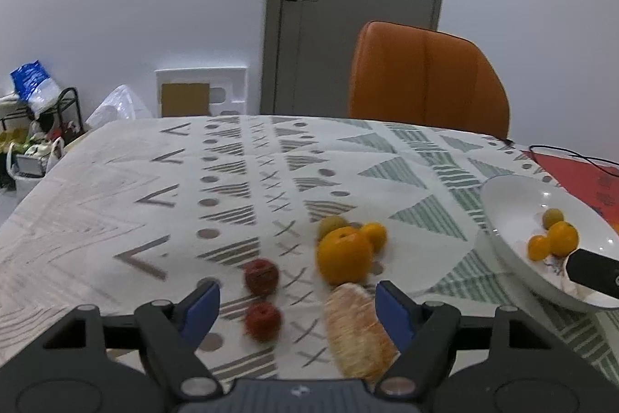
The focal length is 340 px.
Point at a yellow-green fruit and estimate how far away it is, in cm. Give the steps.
Position in the image: (336, 221)
Edges: (317, 231), (344, 217)
Span in the image = √((344 - 317)² + (231 - 217)²) = 30 px
Actual span ≈ 2.5 cm
Depth = focal length × actual span / span in the image = 340 × 2.5 / 30 = 28.3 cm
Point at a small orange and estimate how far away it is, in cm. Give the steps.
Position in the image: (344, 250)
Edges: (316, 259), (372, 251)
Span in the image = √((372 - 316)² + (259 - 251)²) = 57 px
Actual span ≈ 4.1 cm
Depth = focal length × actual span / span in the image = 340 × 4.1 / 57 = 24.5 cm
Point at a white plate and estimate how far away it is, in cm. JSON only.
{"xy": [514, 201], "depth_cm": 33.3}
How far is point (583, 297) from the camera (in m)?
0.219
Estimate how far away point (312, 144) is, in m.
0.425
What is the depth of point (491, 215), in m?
0.290
